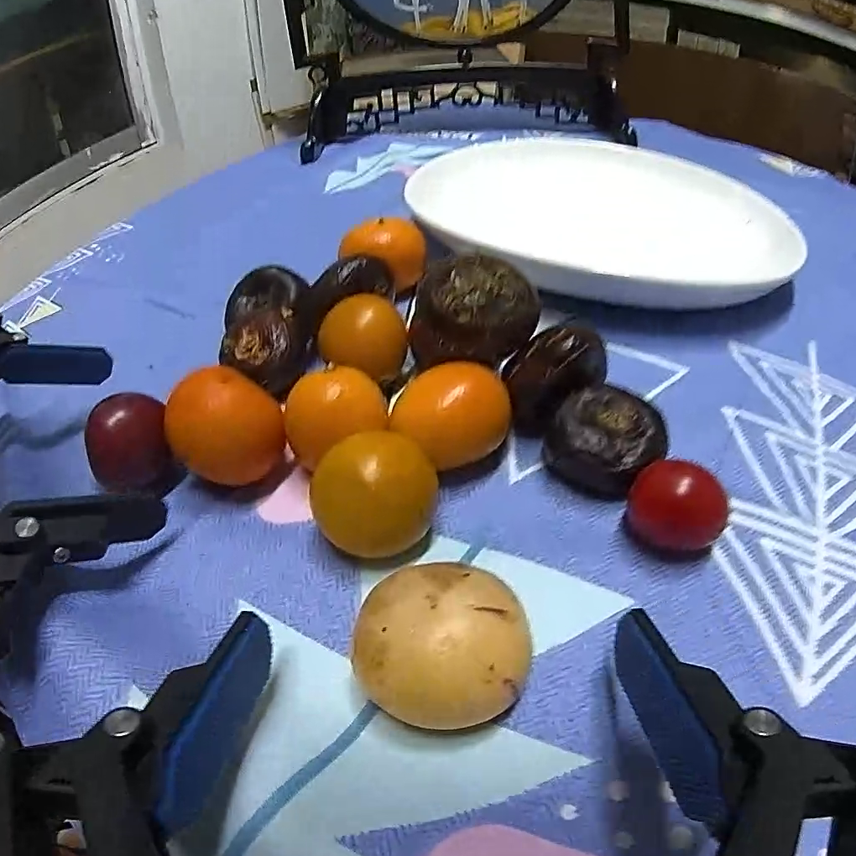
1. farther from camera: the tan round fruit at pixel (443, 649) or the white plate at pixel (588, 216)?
I think the white plate.
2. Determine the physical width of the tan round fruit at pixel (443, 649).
My estimate is 4.0 centimeters.
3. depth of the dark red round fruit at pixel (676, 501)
Estimated at 13.6 centimeters.
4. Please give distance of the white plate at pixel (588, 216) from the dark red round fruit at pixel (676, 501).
Close to 25.5 centimeters.
